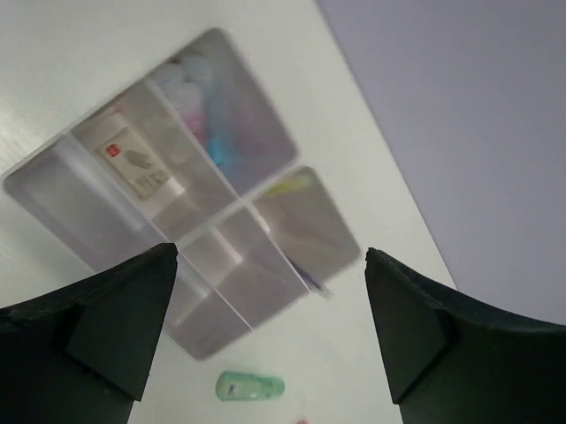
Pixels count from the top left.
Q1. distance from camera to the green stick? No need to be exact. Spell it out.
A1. thirty-seven centimetres

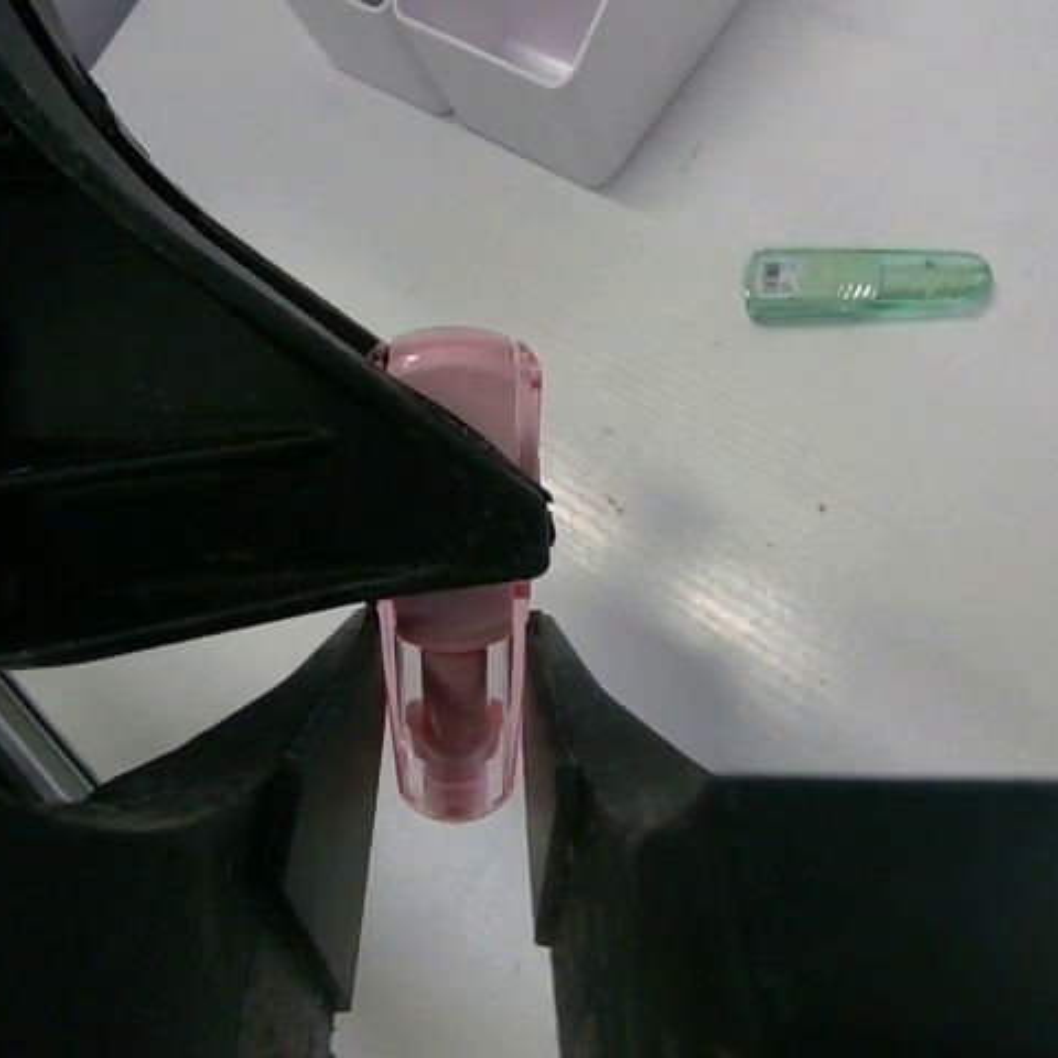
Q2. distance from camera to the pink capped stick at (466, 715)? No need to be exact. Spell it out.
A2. fifteen centimetres

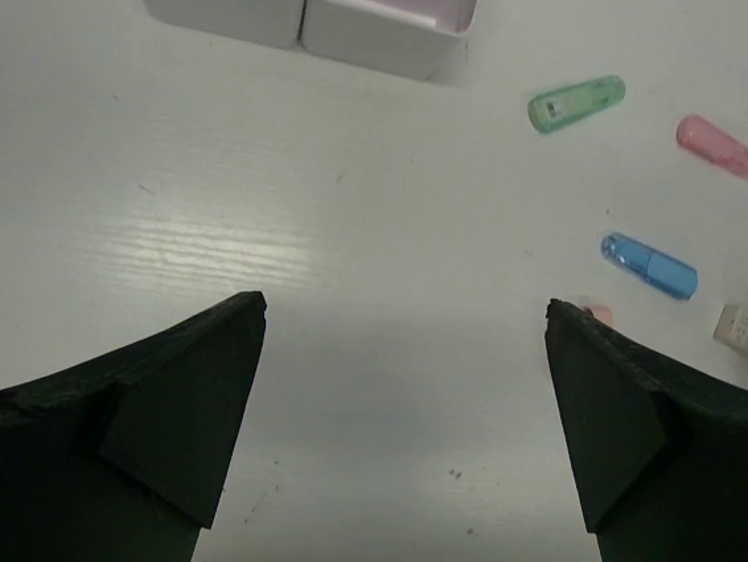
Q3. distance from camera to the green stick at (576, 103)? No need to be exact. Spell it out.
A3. thirty-nine centimetres

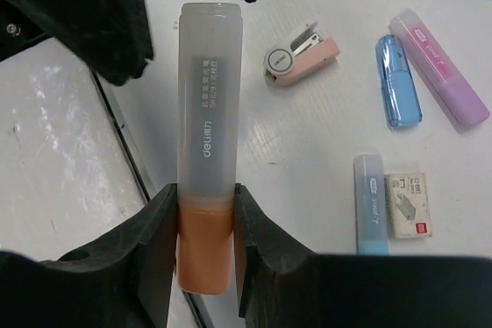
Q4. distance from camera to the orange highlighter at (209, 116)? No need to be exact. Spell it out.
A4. thirteen centimetres

